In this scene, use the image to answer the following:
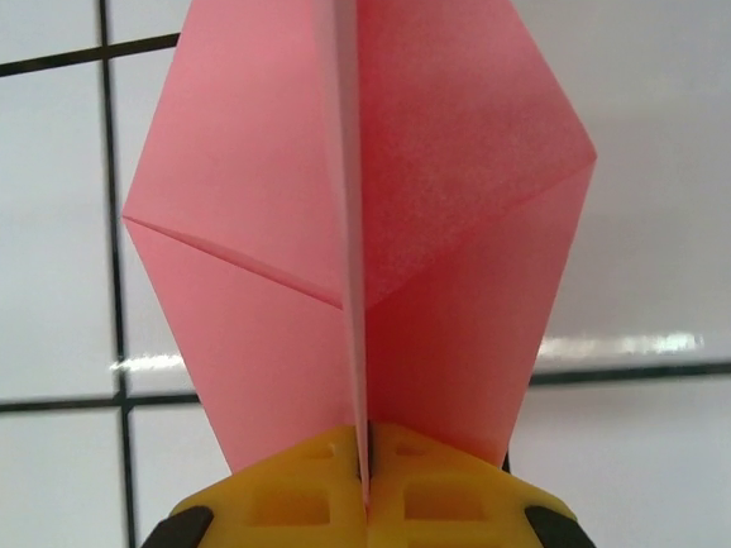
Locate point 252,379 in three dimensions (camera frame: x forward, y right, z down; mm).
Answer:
(93, -21, 20)

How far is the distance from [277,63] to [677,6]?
0.10m

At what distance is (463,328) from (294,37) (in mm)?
59

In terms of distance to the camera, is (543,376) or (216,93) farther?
(543,376)

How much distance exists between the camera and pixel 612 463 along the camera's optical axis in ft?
0.39

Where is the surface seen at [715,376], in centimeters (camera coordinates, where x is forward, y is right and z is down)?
(11.7, 8.2, 2.4)

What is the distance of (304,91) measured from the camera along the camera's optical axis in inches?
3.36

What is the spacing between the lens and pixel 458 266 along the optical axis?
0.09 meters

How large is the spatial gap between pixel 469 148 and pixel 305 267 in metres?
0.03

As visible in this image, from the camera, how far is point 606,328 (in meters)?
0.12

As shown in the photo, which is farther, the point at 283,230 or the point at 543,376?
the point at 543,376

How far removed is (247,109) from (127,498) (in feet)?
0.37

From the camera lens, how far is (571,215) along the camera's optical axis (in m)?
0.09

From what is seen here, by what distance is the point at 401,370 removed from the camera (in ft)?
0.29

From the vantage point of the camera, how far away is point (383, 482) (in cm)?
7.0

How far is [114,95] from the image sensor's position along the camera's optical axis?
0.14 metres

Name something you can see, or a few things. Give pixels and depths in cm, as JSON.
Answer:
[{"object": "folded pink paper plane", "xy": [368, 214], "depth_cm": 8.4}]
